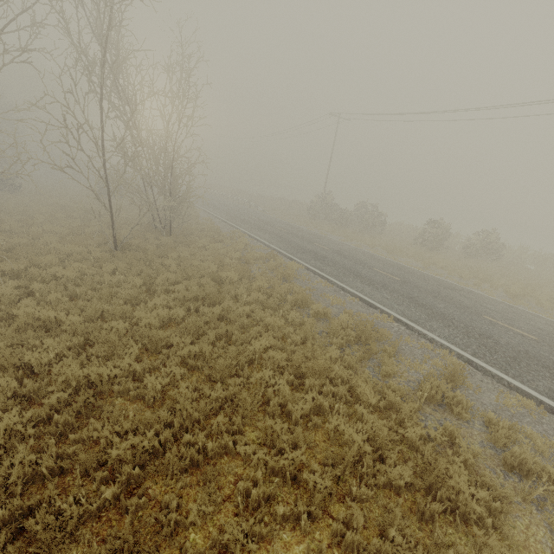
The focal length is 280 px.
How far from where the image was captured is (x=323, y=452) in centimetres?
518

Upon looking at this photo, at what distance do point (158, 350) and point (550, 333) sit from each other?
13672 millimetres

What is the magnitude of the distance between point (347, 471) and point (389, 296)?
8857 millimetres

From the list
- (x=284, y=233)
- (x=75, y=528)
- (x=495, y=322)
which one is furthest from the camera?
(x=284, y=233)

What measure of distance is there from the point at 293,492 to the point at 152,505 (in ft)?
6.97

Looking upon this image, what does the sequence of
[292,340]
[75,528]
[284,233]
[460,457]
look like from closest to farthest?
[75,528] → [460,457] → [292,340] → [284,233]

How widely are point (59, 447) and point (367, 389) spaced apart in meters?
5.85

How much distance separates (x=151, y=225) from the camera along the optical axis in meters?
20.1

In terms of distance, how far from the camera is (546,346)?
930cm

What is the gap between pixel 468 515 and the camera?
4.26 metres

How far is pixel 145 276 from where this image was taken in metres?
10.5

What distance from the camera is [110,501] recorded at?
13.2 feet

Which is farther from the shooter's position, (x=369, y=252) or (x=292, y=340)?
(x=369, y=252)

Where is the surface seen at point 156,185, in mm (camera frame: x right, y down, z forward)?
(-7159, -5414, 16422)

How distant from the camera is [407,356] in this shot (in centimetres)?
825

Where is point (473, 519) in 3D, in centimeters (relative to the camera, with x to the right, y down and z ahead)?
(305, 376, 429)

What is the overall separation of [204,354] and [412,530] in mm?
5176

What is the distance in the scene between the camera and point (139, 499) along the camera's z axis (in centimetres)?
406

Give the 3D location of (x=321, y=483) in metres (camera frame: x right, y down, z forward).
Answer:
(0.73, 3.36, 4.51)

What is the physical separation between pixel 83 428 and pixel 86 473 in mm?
963

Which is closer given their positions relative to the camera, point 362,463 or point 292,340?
point 362,463

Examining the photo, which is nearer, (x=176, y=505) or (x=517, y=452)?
(x=176, y=505)
